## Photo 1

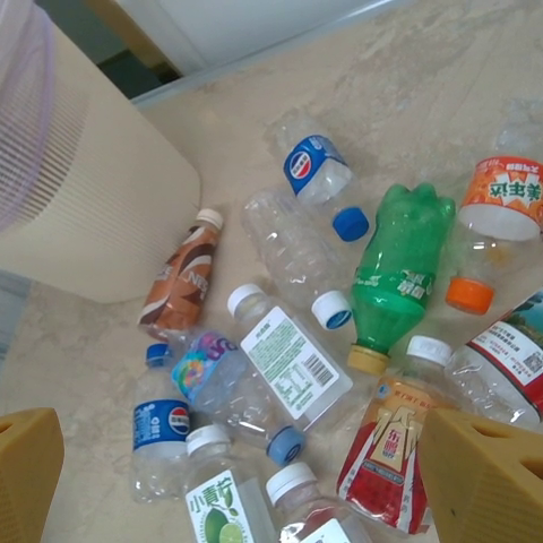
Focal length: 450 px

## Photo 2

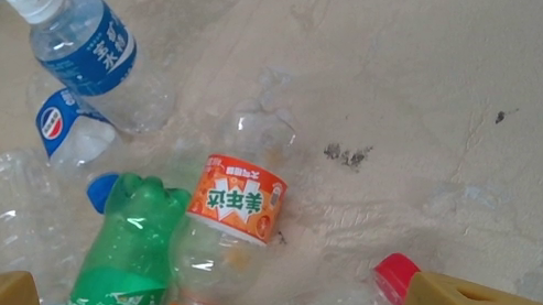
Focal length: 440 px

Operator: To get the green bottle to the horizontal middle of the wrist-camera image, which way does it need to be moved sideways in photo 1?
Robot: left
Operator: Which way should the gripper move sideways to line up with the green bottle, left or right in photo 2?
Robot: left
